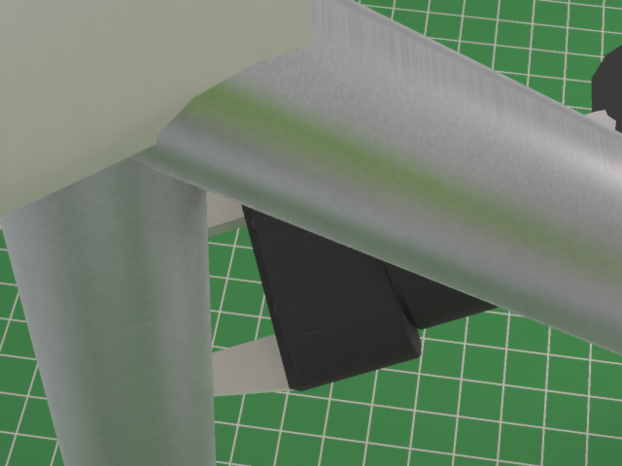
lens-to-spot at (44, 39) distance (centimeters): 23
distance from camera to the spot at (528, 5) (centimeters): 120
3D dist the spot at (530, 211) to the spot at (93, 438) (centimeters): 14
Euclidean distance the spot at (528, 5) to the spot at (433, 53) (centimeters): 96
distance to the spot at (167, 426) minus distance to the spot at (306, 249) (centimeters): -15
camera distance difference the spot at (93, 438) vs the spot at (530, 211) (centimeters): 9
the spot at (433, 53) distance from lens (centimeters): 27
